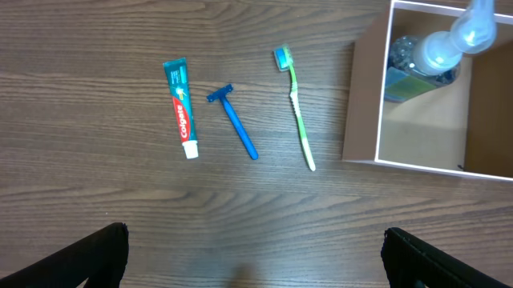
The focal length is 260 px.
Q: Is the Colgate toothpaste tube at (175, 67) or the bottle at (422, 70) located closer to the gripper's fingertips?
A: bottle
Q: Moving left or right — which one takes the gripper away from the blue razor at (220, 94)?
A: right
